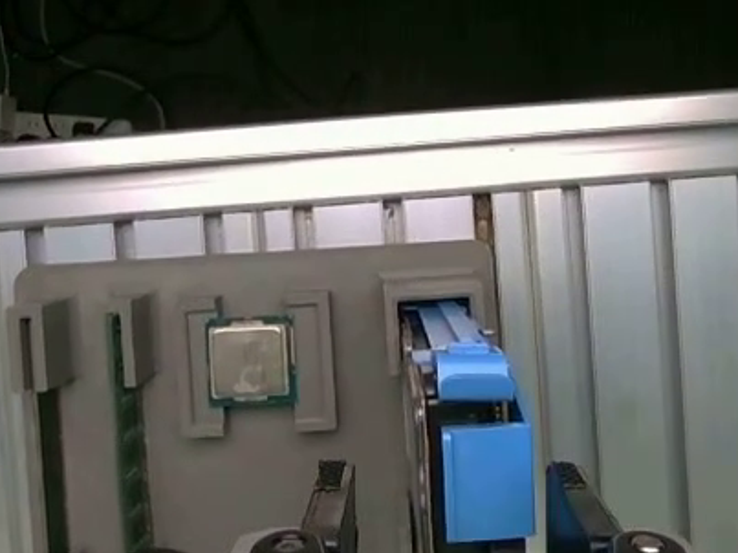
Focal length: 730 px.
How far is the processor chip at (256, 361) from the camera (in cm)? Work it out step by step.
True size ≈ 3.4 cm
Edge pixels: (209, 361), (292, 361)
Apparent size = 292 - 209 = 83 px
Depth = focal length * true size / apparent size = 730 * 3.4 / 83 = 29.9 cm
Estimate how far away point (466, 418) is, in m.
0.172
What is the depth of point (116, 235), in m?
0.320
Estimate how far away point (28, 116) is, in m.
1.136
